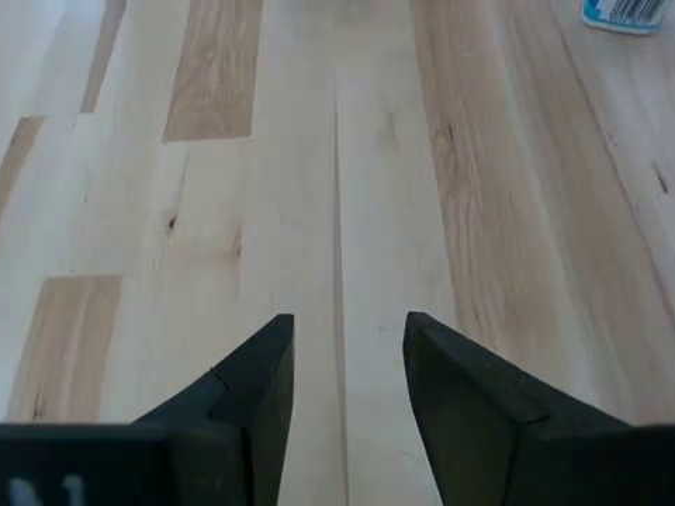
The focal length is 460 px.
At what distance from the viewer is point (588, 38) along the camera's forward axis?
0.246 metres

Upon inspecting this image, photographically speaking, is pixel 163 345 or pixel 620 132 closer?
pixel 163 345

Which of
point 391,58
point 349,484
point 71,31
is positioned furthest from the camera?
point 71,31

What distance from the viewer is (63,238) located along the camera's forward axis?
0.205m

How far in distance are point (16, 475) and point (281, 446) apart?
0.185 feet

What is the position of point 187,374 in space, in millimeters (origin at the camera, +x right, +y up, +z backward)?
(-58, -47, -173)

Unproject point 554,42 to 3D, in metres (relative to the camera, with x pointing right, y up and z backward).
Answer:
(0.113, 0.110, -0.246)

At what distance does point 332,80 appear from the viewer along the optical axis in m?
0.243

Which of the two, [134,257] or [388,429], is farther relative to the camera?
[134,257]

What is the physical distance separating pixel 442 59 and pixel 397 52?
0.080 ft

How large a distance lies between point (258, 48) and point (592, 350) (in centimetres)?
22.3

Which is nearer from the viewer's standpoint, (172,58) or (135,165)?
(135,165)

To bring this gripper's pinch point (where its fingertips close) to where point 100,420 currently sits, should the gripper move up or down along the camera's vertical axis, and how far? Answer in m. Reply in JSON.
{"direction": "down", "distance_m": 0.044}

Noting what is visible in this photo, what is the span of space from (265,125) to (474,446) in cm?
19.3

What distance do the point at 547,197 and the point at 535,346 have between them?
0.222 feet

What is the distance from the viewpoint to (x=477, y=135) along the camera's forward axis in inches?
8.65

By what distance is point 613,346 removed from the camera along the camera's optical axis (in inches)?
6.73

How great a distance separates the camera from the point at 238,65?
253 mm

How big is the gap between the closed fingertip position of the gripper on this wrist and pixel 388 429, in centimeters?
6.8

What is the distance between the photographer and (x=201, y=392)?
0.212 ft

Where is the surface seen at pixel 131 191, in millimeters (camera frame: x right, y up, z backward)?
(-100, 30, -215)

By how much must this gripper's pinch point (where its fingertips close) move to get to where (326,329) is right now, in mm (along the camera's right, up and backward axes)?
(-7, -11, -69)

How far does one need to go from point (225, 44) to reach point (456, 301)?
19.7cm

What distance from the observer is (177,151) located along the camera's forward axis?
226 millimetres

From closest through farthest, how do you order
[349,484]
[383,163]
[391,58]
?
[349,484] → [383,163] → [391,58]

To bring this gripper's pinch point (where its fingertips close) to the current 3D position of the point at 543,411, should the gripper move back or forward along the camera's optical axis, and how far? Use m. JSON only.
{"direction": "back", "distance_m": 0.045}

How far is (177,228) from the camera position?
204 millimetres
